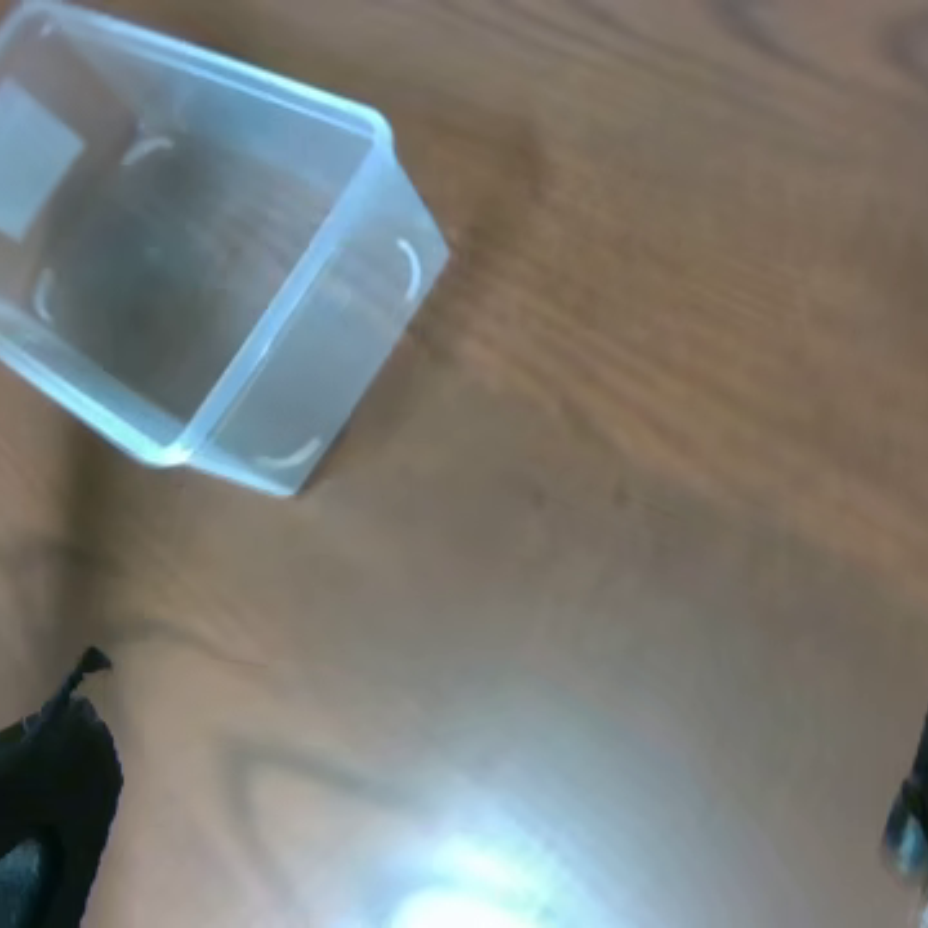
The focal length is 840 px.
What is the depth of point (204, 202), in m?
0.531
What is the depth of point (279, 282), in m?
0.488
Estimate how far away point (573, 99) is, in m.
0.455
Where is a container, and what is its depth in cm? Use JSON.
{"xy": [145, 210], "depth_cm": 54.9}
